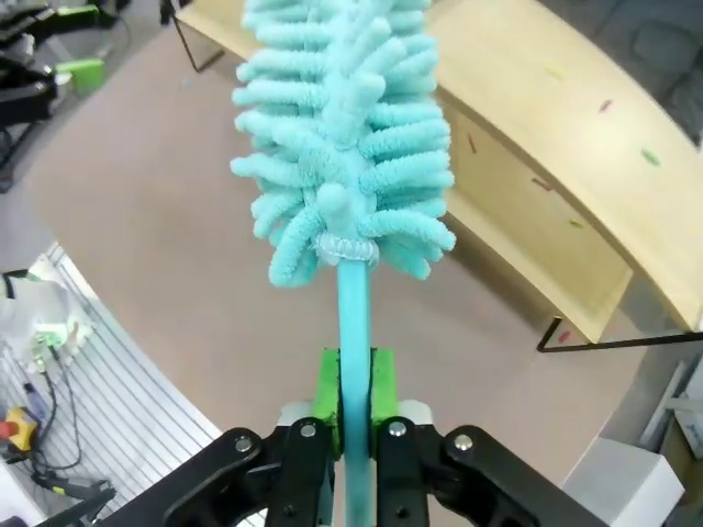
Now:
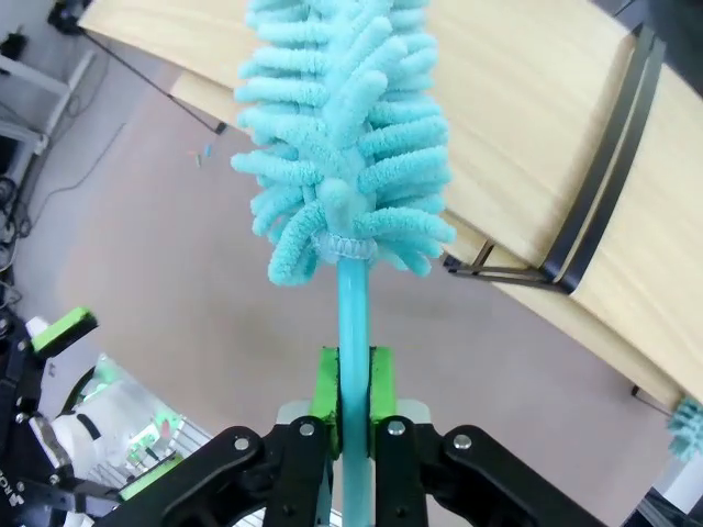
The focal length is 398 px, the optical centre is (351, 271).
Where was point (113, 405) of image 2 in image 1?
[36, 289]
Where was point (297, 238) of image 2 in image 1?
moved
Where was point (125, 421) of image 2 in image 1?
[41, 306]
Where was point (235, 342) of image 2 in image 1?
[160, 225]
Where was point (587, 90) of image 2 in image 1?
out of view
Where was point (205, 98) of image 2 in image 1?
[200, 19]
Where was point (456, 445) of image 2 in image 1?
on the gripper
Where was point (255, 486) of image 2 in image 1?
on the gripper
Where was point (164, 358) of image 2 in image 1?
[96, 235]
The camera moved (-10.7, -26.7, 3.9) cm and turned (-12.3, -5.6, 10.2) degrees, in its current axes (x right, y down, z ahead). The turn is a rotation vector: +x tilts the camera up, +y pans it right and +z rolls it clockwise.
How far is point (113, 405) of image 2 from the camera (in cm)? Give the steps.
Match in image 1: (36, 289)
Lens distortion: too large to triangulate
Depth ≈ 66.7 cm
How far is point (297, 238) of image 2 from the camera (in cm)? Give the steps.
Match in image 1: it moved, so can't triangulate
Depth ≈ 11.3 cm
